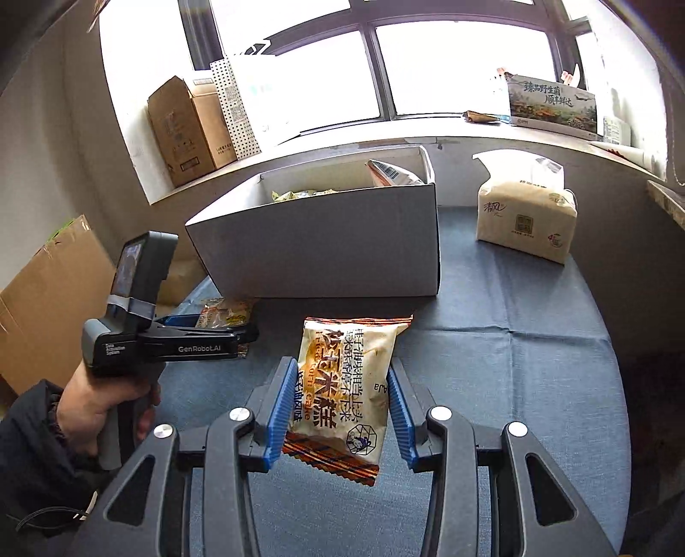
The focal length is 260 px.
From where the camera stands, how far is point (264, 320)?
29.7 centimetres

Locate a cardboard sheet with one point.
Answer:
[46, 294]

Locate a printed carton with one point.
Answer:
(551,107)

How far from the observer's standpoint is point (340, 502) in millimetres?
135

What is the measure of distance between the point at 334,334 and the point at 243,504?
86 mm

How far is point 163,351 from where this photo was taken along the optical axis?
164mm

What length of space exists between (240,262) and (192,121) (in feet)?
2.286

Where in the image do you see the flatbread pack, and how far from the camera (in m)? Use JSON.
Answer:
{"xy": [225, 312], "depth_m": 0.294}

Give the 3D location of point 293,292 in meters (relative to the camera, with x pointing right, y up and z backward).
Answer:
(-0.052, 0.005, -0.308)

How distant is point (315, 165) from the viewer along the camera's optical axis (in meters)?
0.393

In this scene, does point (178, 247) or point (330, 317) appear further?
point (178, 247)

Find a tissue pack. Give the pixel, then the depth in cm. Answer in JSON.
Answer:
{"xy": [524, 214], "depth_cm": 25.0}

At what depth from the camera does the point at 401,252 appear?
0.783ft

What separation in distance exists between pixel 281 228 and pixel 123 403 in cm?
22.3

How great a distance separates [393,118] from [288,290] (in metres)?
0.848

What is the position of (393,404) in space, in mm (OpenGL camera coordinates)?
(21, -41, -93)

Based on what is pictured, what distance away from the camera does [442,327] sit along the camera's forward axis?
9.09 inches

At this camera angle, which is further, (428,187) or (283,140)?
(283,140)

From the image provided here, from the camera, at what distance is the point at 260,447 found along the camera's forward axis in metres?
0.067

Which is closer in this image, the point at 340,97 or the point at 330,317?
the point at 330,317

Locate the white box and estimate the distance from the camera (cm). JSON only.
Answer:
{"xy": [325, 249], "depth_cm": 25.6}

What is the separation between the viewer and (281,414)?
8.1cm
